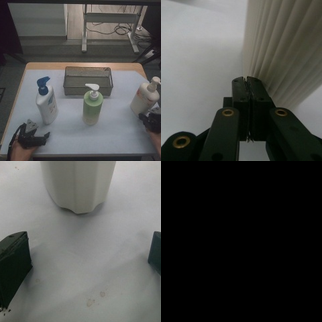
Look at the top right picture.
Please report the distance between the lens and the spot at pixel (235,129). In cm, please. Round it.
6cm

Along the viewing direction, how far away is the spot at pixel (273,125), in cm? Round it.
7cm

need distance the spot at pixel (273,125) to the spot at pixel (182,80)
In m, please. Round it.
0.11m

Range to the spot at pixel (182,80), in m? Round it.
0.15m

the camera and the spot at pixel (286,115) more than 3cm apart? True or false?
true

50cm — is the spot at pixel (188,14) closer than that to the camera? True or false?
true

